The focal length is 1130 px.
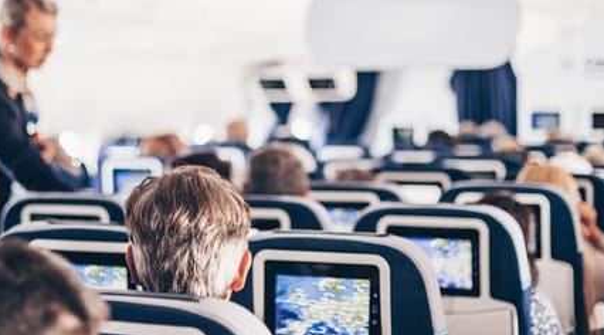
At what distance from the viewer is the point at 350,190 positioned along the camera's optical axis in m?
5.07

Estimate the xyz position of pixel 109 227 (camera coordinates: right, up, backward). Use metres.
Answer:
(-0.52, -0.16, -3.07)

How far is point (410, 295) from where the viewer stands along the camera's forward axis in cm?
281

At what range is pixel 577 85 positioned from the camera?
17.4 metres

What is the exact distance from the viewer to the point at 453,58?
221 inches

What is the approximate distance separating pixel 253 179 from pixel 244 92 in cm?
1200

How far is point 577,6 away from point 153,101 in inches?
219

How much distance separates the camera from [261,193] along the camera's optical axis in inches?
196

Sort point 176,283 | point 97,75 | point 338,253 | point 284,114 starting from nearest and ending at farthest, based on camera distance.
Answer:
point 176,283 → point 338,253 → point 97,75 → point 284,114

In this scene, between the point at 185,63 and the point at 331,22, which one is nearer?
the point at 331,22

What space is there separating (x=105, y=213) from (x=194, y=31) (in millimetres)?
7159

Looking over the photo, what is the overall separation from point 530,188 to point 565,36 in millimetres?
13602

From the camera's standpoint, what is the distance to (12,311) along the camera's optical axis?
1204mm

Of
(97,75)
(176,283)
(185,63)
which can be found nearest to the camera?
(176,283)

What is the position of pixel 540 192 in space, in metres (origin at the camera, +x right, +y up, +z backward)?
(0.95, -0.10, -4.53)

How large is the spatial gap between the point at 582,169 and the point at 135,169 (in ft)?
10.3

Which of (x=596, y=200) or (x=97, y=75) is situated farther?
(x=97, y=75)

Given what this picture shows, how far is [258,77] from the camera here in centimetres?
1686

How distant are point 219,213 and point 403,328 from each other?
34.2 inches

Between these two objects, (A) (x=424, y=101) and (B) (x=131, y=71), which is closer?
(B) (x=131, y=71)

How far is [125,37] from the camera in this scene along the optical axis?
10.6 metres

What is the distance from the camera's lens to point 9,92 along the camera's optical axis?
447cm

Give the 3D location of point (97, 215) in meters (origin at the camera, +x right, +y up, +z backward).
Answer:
(-0.75, -0.17, -4.15)
